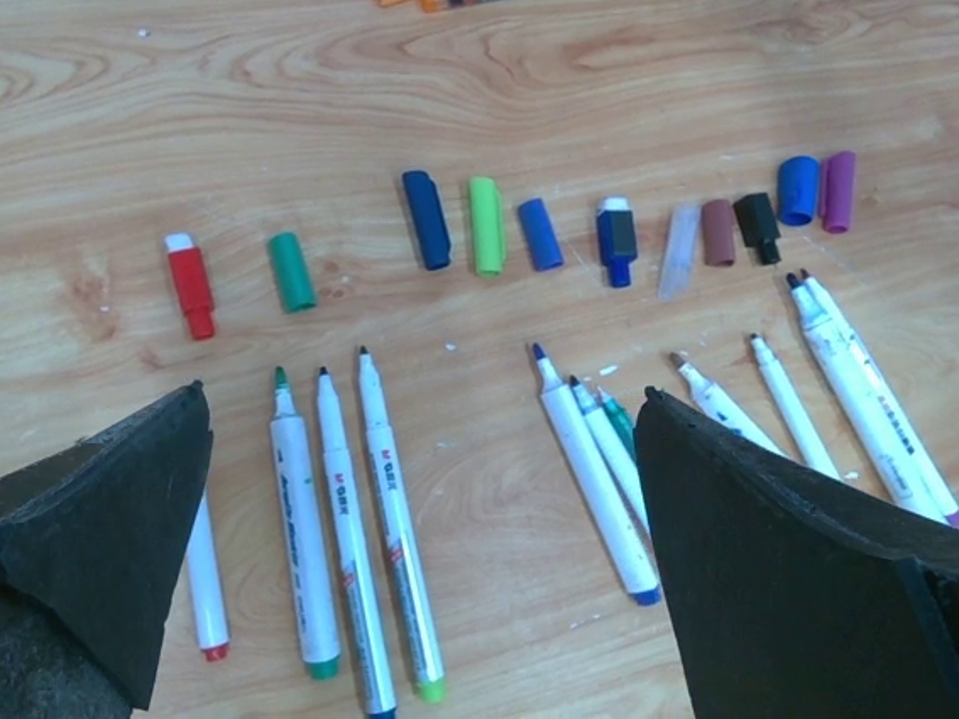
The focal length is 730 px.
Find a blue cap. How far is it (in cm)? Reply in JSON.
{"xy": [535, 220], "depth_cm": 31.5}
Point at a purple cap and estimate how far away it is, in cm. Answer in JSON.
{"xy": [838, 186], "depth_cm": 35.6}
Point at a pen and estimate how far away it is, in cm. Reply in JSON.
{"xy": [400, 537], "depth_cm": 27.0}
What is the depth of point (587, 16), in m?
0.358
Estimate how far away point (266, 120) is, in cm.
30.7
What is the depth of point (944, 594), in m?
0.062
